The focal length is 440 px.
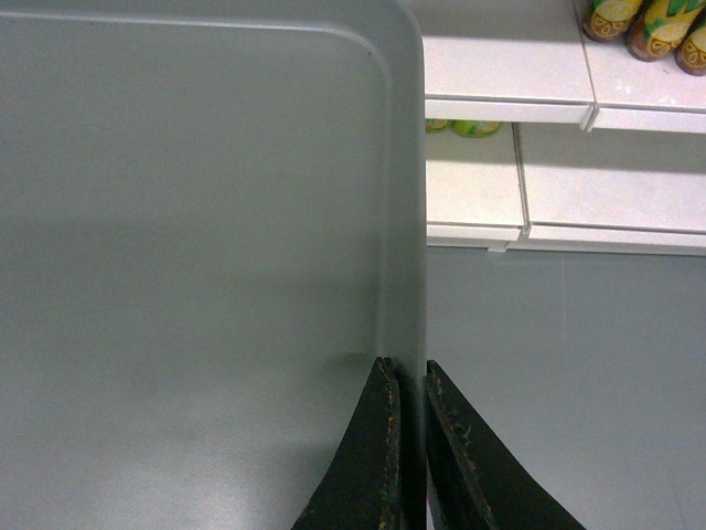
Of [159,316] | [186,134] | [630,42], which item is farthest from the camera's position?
[630,42]

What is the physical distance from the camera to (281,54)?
0.143 meters

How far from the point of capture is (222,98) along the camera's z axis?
0.138 m

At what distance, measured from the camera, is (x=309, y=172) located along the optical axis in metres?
0.129

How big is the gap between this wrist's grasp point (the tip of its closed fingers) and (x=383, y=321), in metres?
0.014

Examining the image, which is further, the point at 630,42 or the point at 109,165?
the point at 630,42

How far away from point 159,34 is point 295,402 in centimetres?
12.7

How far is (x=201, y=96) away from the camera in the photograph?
0.453 ft

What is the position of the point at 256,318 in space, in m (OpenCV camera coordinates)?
(-0.026, 0.012, 0.112)

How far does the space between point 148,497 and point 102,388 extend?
28 mm

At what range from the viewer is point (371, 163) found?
0.428ft

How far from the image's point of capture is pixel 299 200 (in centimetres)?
12.5

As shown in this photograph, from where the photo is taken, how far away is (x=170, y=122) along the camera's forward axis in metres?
0.135

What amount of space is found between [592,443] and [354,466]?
91.3 cm

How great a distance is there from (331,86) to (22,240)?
9.8 cm

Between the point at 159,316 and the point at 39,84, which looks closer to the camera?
the point at 159,316

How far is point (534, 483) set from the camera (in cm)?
6.5

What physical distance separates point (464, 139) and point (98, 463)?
0.875m

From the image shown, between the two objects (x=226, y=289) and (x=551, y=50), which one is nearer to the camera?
(x=226, y=289)

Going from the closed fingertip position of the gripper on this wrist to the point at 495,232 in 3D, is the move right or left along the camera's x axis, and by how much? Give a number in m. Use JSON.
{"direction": "right", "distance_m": 0.247}

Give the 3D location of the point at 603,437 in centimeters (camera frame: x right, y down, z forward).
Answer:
(45.4, 30.8, 82.2)

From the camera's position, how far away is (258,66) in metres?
0.142

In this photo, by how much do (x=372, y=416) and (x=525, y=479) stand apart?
0.026m

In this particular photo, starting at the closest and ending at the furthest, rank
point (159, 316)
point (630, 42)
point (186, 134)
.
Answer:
point (159, 316)
point (186, 134)
point (630, 42)

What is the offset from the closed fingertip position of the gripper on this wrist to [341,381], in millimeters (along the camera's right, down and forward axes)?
(-13, 3, 4)

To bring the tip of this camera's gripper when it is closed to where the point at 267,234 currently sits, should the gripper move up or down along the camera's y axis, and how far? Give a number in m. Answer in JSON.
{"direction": "up", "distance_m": 0.033}

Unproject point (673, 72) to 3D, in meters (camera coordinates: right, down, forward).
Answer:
(0.519, -0.333, 0.733)
